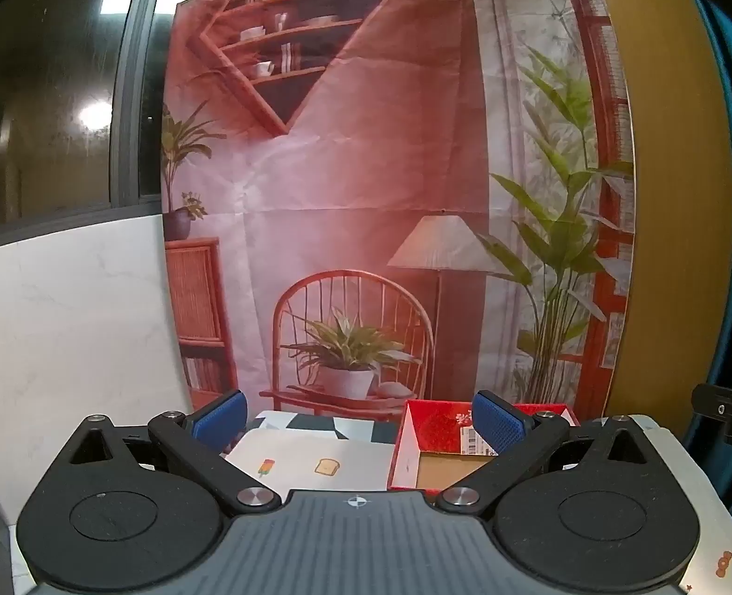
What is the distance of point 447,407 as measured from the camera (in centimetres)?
57.5

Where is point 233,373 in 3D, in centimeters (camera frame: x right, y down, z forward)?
(-37.5, 21.3, 91.3)

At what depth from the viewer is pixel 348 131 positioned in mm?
711

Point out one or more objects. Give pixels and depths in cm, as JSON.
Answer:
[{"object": "patterned tabletop", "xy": [313, 456], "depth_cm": 62.1}, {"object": "printed backdrop", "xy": [346, 206], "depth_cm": 75.8}]

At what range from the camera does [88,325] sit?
2.716 feet

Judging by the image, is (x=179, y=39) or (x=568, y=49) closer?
(x=568, y=49)

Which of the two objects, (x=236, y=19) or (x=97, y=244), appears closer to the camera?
(x=236, y=19)

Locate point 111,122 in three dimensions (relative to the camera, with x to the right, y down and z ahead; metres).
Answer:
(-0.975, -0.687, 0.936)

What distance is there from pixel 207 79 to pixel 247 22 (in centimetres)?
19.4

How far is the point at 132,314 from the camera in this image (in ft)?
3.09

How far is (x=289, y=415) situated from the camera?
2.526 ft

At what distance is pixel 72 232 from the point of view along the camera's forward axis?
2.498 feet

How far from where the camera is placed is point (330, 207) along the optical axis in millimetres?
764

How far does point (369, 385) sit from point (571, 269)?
1.878 ft

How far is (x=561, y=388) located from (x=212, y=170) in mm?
1053

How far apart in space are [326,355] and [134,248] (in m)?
0.72

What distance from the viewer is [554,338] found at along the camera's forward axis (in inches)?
29.21

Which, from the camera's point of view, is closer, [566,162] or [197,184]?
[566,162]
